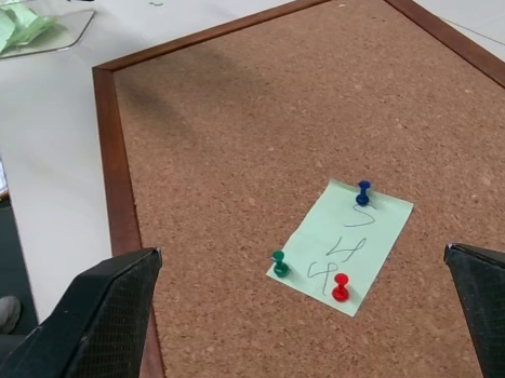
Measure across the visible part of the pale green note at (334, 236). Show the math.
Actual size ≈ 5.0 cm
Edges: (303, 219), (383, 263)
Size in the image = √((383 − 303)² + (263 − 219)²) = 91 px
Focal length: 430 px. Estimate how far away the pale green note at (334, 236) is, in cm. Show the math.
Depth = focal length × actual size / size in the image = 430 × 5.0 / 91 = 23.6 cm
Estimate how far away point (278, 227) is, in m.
0.241
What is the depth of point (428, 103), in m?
0.287
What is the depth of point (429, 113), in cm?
28.0
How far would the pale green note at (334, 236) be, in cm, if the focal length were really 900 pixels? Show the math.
Depth = focal length × actual size / size in the image = 900 × 5.0 / 91 = 49.5 cm
